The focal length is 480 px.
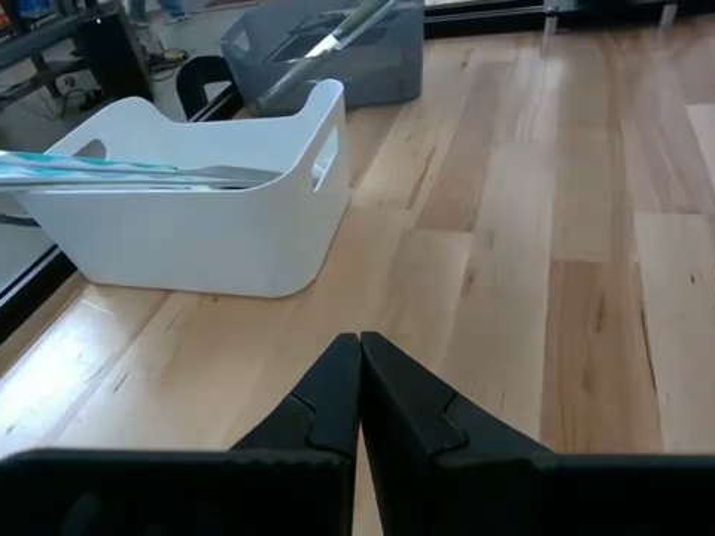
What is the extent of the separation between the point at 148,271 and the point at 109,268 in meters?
0.03

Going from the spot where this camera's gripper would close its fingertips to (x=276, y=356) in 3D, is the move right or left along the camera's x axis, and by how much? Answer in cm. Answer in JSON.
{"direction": "left", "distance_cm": 4.5}

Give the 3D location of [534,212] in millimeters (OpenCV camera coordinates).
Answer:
(111, -35, 314)

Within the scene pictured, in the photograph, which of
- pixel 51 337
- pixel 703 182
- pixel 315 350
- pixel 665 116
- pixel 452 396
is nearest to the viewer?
pixel 452 396

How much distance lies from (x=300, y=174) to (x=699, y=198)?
237 mm

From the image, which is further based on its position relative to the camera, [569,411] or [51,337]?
[51,337]

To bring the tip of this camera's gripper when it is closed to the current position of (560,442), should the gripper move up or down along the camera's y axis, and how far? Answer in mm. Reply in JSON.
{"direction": "down", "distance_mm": 50}

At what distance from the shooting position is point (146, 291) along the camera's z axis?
31.2 centimetres

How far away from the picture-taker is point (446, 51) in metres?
0.56

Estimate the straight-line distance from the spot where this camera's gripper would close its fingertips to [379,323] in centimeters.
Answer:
15.3

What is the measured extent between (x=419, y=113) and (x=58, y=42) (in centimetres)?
362.5

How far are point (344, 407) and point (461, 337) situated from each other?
18.6cm

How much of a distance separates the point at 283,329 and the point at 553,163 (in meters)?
0.23

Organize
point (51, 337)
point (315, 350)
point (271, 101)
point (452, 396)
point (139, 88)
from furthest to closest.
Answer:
point (139, 88) → point (271, 101) → point (51, 337) → point (315, 350) → point (452, 396)

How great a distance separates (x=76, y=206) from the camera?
26.7 centimetres

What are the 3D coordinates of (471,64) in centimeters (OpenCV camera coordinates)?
(11.8, -21.2, 51.6)

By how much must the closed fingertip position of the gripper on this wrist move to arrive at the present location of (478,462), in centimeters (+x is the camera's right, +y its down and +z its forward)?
(1.2, 0.1, -5.6)

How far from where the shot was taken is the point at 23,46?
2964mm

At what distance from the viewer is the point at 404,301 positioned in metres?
0.27

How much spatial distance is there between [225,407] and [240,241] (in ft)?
0.28

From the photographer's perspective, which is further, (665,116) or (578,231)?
(665,116)

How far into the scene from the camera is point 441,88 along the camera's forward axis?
1.584 ft

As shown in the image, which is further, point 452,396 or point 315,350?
point 315,350

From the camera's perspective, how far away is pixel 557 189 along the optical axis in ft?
1.08

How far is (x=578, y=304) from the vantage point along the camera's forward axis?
0.829 feet

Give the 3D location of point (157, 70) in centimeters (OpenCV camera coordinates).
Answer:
(-148.4, -146.0, 346.3)

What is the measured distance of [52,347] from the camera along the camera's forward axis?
28.4 centimetres
